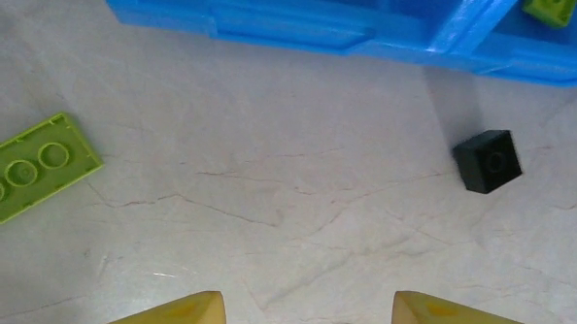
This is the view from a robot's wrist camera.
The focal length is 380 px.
Input: Looking at this photo, which direction (right or left) should the gripper shift to avoid the lime-green brick near (39, 167)?
Output: right
Input: To withdraw sideways from the loose black cube near (488, 161), should the gripper move to the left or to the right?
Output: left
Input: Advancing 80mm: do the gripper fingertips stop short of the loose black cube near (488, 161)? (Y/N)
Output: Y
